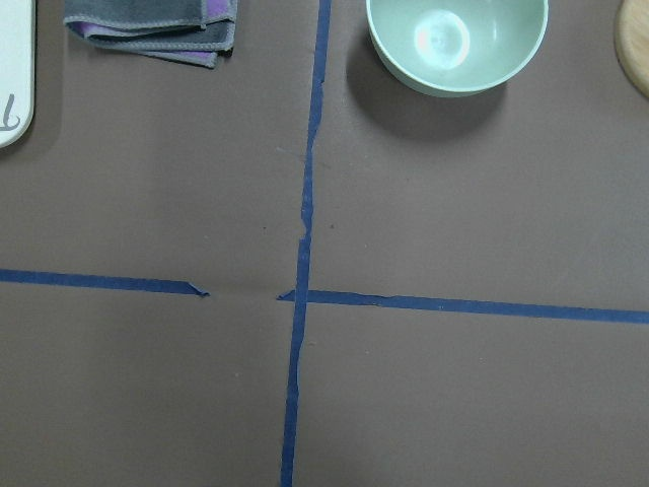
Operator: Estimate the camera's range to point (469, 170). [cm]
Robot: 39 cm
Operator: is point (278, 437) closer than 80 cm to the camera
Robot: yep
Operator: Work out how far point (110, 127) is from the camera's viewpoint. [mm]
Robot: 380 mm
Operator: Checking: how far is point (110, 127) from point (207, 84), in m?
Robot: 0.09 m
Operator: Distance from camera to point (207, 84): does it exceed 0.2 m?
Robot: yep
